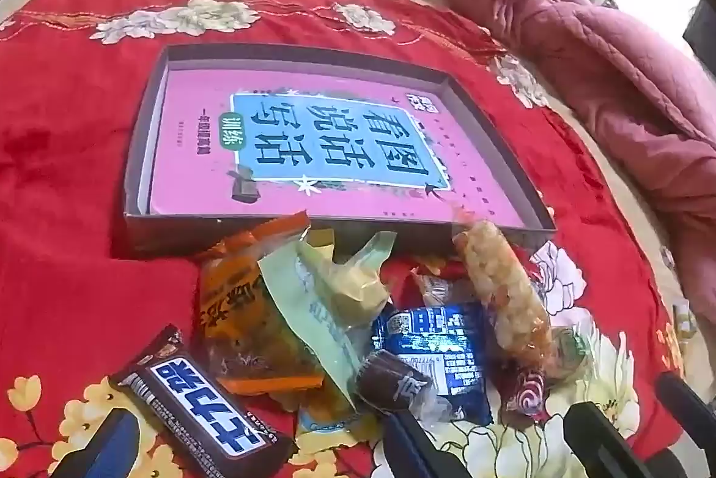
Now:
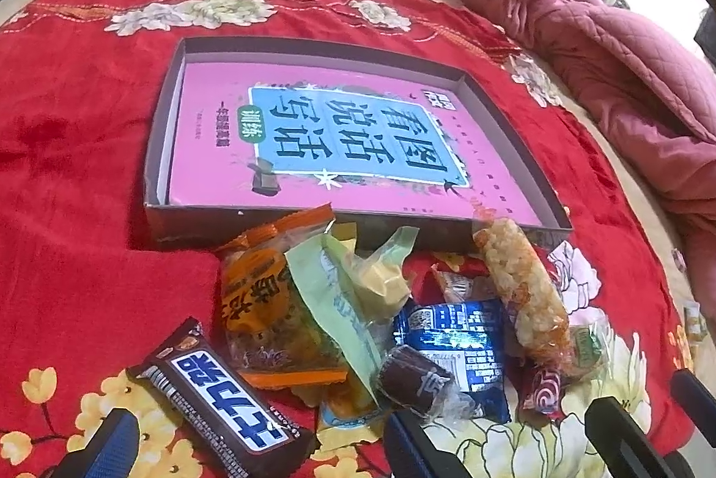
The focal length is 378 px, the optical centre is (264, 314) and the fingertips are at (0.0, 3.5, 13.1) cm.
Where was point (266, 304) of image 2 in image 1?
[242, 311]
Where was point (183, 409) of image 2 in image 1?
[162, 416]
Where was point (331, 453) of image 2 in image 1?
[309, 457]
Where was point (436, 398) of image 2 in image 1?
[413, 401]
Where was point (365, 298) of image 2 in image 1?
[342, 304]
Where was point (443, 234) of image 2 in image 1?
[423, 237]
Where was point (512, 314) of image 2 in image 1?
[491, 317]
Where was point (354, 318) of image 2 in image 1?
[331, 323]
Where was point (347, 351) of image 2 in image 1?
[323, 357]
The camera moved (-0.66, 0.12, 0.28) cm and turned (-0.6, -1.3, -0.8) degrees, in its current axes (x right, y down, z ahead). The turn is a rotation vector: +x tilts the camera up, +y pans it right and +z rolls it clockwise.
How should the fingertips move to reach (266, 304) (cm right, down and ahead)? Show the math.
Same point in image 1: (242, 311)
Lens distortion: small
Corrected for the turn = (242, 311) rotated by (0.6, 1.3, 0.8) degrees = (251, 307)
Parallax in x = 251 - 266 = -15 px
Pixels from centre = 251 - 264 = -13 px
Depth = (focal length * move right - pixels from centre * move ahead) / parallax = (378 * (-0.66) - (-13) * 0.28) / (-15) = (-249.48 - (-3.64)) / (-15) = -245.84 / (-15) = 16.4 cm
Right of the camera = (x - centre x) * depth / focal length = (266 - 264) * 16.4 / 378 = 0.1 cm
Down from the camera = (y - centre y) * depth / focal length = (304 - 314) * 16.4 / 378 = -0.4 cm
From the fingertips = (right, down, depth) - fingertips = (0.1, -0.4, 16.4) - (0.0, 3.5, 13.1) = (0.1, -3.9, 3.3) cm
Is that point where the fingertips would close? no
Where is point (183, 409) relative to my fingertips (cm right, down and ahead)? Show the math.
Same point in image 1: (162, 416)
Lens distortion: too large to triangulate
Estimated depth ~ 15.1 cm
Right of the camera ~ -3.4 cm
Down from the camera ~ 4.0 cm
From the fingertips = (right, down, depth) - fingertips = (-3.4, 4.0, 15.1) - (0.0, 3.5, 13.1) = (-3.4, 0.5, 2.0) cm
Is that point where the fingertips would close? no
